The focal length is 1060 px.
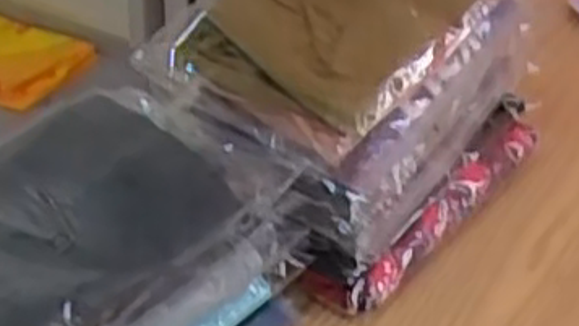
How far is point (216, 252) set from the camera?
2.209 feet

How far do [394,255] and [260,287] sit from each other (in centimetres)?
13.2

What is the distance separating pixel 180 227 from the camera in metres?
0.670

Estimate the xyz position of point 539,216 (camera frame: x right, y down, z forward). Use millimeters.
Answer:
(214, 46, 894)

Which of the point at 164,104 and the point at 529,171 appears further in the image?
the point at 529,171

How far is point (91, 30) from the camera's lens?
8.397ft

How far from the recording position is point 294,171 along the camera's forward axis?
0.703m

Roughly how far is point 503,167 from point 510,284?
106 mm

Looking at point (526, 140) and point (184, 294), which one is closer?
point (184, 294)

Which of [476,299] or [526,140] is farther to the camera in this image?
[526,140]

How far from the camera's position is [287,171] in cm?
70.6

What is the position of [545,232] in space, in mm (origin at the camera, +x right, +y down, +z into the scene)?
(217, 59, 883)

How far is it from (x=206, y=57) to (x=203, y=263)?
155 mm

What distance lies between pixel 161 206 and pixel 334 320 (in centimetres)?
18.1

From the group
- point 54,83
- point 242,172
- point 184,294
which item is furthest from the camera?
point 54,83

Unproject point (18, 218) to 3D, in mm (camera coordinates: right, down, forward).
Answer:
(-166, 34, 658)

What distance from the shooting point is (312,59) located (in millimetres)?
712

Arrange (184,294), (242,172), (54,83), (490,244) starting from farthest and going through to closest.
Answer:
(54,83)
(490,244)
(242,172)
(184,294)

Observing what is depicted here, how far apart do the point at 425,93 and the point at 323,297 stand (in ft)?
0.562

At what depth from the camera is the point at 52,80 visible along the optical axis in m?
2.484

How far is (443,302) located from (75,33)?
192.2cm

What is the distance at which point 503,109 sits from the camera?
0.904 meters

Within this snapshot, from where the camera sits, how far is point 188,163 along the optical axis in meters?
0.696
